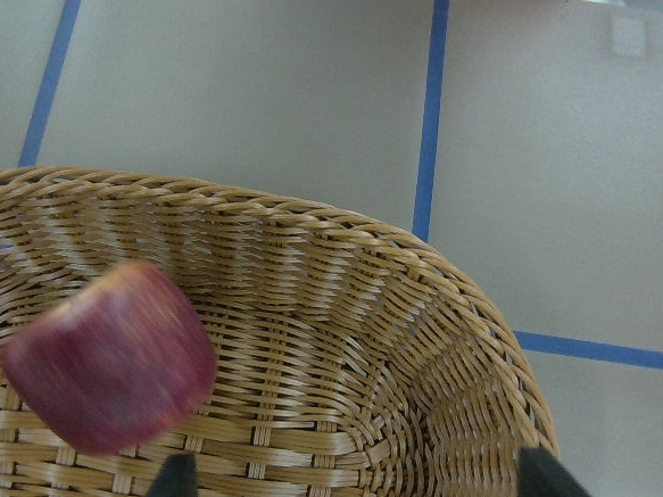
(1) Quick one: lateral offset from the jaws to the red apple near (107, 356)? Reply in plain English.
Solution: The arm's lateral step to align the jaws with the red apple near (107, 356) is 9.8 centimeters left.
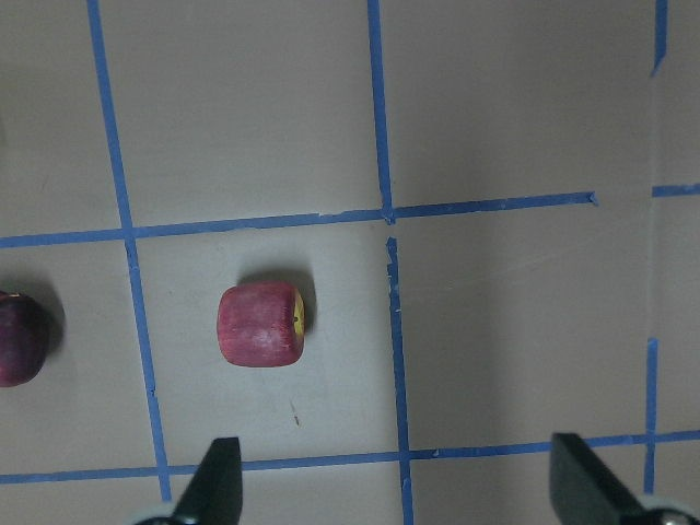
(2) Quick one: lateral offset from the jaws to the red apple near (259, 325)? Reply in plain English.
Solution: The arm's lateral step to align the jaws with the red apple near (259, 325) is 9.0 centimeters left.
